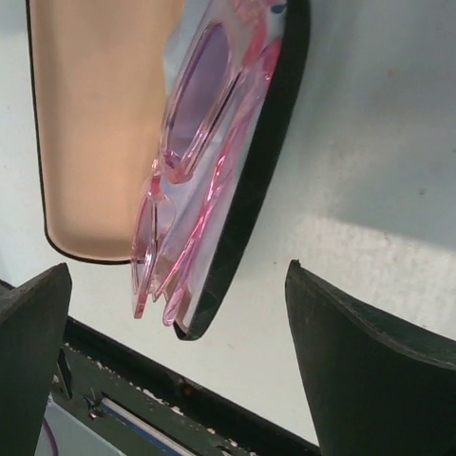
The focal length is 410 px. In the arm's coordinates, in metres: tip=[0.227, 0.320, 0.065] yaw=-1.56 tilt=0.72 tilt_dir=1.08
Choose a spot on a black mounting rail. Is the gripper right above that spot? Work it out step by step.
Black mounting rail: pixel (107, 380)
Going straight down, the gripper lands at: (196, 258)
Error right in the image ≈ -0.117 m
Error up in the image ≈ -0.209 m
Image right, in the arm's axes = (cos(yaw), sin(yaw)) = (cos(-1.56), sin(-1.56)) = (0.011, -1.000)
Image up, in the arm's axes = (-sin(yaw), cos(yaw)) = (1.000, 0.011)
Move = error right · image right + error up · image up = -0.117 · (0.011, -1.000) + (-0.209) · (1.000, 0.011) = (-0.210, 0.115) m
New position = tip + move = (0.227, 0.320) + (-0.210, 0.115) = (0.017, 0.435) m
Distance to move = √((-0.210)² + 0.115²) = 0.239 m
Lined up (within 0.02 m)? 0.239 ≥ 0.02, so no
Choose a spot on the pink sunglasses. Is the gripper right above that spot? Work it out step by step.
Pink sunglasses: pixel (202, 85)
Going straight down, the gripper lands at: (196, 258)
Error right in the image ≈ -0.003 m
Error up in the image ≈ 0.063 m
Image right, in the arm's axes = (cos(yaw), sin(yaw)) = (cos(-1.56), sin(-1.56)) = (0.011, -1.000)
Image up, in the arm's axes = (-sin(yaw), cos(yaw)) = (1.000, 0.011)
Move = error right · image right + error up · image up = -0.003 · (0.011, -1.000) + 0.063 · (1.000, 0.011) = (0.063, 0.004) m
New position = tip + move = (0.227, 0.320) + (0.063, 0.004) = (0.290, 0.324) m
Distance to move = √(0.063² + 0.004²) = 0.063 m
Lined up (within 0.02 m)? 0.063 ≥ 0.02, so no
